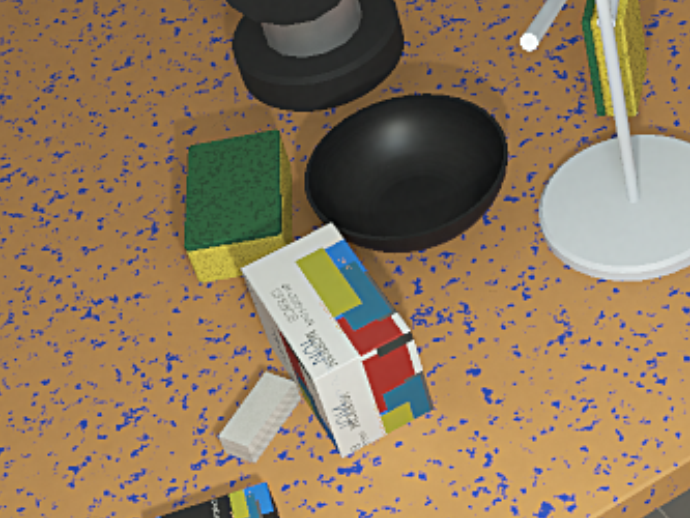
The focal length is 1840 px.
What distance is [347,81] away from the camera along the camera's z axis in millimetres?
1380

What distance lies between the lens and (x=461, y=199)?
4.245ft

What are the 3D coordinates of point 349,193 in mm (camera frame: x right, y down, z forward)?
(3, -47, 1313)

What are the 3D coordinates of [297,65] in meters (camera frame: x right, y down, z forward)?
(-0.036, -0.146, 1.388)

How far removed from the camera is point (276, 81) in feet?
4.542

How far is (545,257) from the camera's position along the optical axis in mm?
1244

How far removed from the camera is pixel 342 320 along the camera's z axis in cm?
113.8

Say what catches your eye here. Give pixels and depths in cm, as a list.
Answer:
- sponge (624, 48): 120.4 cm
- block (260, 417): 118.0 cm
- bowl (407, 173): 132.5 cm

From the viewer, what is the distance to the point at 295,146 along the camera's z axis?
137.9 cm

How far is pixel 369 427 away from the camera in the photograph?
1.158 meters

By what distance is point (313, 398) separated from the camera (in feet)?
3.785
